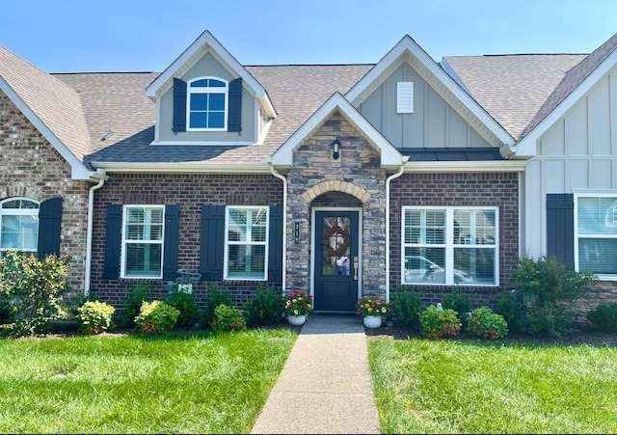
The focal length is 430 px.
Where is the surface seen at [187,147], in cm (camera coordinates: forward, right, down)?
(1029, -287, -167)

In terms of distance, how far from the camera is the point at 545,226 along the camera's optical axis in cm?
893

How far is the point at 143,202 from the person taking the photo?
380 inches

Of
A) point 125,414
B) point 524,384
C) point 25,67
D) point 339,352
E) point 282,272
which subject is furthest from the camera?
point 25,67

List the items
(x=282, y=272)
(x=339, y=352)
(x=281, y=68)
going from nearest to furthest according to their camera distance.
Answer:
(x=339, y=352)
(x=282, y=272)
(x=281, y=68)

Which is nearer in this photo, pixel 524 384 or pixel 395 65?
pixel 524 384

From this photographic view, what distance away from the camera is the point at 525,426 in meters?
4.33

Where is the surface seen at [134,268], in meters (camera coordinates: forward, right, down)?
(9.72, -3.90, 1.14)

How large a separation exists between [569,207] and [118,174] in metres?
9.68

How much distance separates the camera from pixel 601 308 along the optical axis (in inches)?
331

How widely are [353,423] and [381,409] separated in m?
0.50

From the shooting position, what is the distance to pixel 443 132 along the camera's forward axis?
9.77 metres

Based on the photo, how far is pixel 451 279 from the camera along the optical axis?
923 cm

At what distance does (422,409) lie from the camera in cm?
475

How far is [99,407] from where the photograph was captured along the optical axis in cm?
475

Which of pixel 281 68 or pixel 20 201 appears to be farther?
pixel 281 68

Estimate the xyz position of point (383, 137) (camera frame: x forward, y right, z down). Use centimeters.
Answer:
(856, 147, -158)

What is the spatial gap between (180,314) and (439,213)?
577 cm

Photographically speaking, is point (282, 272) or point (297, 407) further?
point (282, 272)

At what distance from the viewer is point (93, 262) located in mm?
9609

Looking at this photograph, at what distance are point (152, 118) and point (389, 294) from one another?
25.4 feet

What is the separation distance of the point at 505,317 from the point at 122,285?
26.3 ft

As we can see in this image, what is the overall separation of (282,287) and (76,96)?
28.4ft
